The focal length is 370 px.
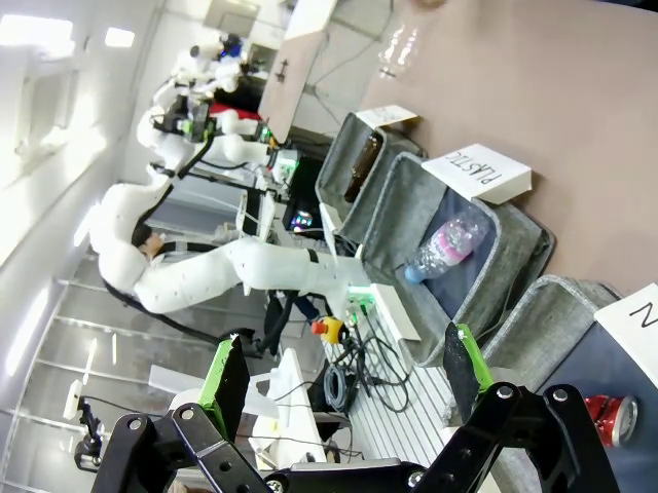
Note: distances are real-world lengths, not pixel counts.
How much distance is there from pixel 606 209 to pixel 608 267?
66 mm

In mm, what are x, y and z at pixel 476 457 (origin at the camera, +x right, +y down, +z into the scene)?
(34, 47, 73)

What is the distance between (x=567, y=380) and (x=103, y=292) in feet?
13.279

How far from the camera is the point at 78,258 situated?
11.680ft

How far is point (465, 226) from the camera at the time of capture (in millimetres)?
492

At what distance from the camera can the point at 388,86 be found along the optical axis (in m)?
0.871

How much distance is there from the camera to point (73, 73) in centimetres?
245.4

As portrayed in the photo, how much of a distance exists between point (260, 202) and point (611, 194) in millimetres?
1986

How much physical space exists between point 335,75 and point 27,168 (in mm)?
2391

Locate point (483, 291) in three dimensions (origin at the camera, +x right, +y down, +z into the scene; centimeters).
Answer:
(17.3, 4.2, 39.3)

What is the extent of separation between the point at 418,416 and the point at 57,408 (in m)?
3.053

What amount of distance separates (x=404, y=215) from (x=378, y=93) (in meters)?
0.436

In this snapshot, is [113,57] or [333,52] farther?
[113,57]

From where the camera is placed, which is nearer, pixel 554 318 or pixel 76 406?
pixel 554 318

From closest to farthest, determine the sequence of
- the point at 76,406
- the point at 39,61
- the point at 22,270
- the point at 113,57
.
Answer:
1. the point at 76,406
2. the point at 39,61
3. the point at 22,270
4. the point at 113,57

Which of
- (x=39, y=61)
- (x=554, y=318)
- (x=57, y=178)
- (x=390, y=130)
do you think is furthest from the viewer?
(x=57, y=178)

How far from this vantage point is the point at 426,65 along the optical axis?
724 mm

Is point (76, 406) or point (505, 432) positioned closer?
point (505, 432)

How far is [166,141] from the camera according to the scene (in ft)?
3.072

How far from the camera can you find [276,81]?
7.887 ft

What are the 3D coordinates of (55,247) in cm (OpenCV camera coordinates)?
(-261.8, -6.4, 291.0)

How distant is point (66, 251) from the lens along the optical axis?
320.9 cm

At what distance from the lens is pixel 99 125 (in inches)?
136.19
